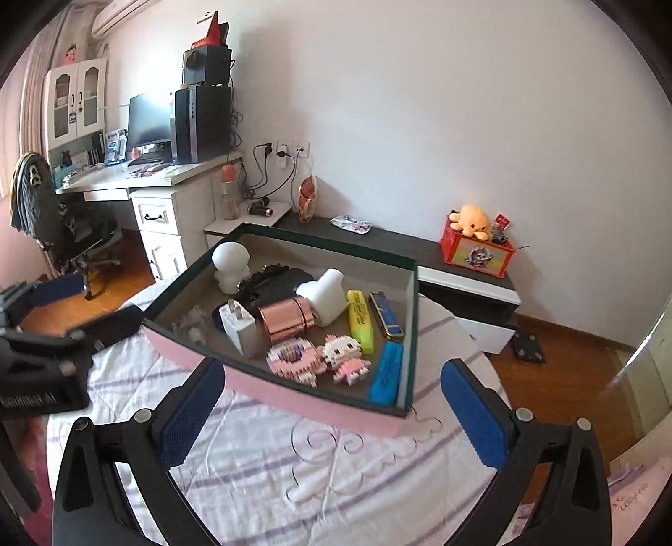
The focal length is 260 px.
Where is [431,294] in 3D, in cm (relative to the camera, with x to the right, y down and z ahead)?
(42.7, 2.9, 104.5)

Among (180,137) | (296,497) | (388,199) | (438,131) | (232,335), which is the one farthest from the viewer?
(388,199)

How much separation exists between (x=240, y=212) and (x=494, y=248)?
1184 mm

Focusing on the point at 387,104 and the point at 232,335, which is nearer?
the point at 232,335

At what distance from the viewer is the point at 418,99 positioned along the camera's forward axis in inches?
34.42

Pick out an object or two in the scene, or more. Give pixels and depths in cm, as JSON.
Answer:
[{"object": "blue highlighter", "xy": [387, 372], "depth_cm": 25.1}, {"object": "yellow highlighter", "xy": [361, 321], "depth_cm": 30.2}, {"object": "copper cylinder", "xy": [286, 319], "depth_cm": 26.3}]

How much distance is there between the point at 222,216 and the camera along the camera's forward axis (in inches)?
45.13

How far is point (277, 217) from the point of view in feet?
3.90

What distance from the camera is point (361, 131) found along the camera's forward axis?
1027 millimetres

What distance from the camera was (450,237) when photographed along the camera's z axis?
3.466ft

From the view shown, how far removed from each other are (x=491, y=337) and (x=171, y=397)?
1.28 m

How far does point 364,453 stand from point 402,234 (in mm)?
1180

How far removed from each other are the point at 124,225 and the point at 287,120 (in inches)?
69.91

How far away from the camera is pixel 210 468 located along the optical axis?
0.17 meters

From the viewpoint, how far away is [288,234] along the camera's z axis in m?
0.38

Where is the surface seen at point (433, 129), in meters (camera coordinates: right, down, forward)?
(0.461, -0.711, 0.939)

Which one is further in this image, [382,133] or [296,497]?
[382,133]

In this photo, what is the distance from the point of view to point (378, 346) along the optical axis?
290 millimetres
